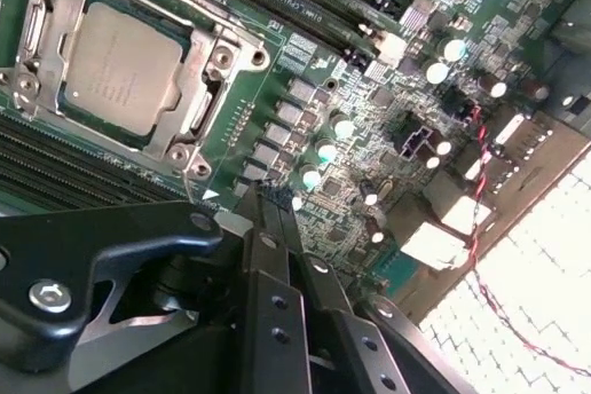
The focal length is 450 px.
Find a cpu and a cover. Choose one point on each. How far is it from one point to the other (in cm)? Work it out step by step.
Cpu: at (118, 63), depth: about 17.9 cm
Cover: at (37, 41), depth: about 17.9 cm
Gap in the image plane: about 3.3 cm
Depth gap = 17.9 - 17.9 = 0.0 cm
Straight-line distance = sqrt(gap in the image plane^2 + depth gap^2) = sqrt(3.3^2 + 0.0^2) = 3.3 cm
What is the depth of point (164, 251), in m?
0.102
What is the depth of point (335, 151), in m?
0.196
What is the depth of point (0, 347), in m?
0.069
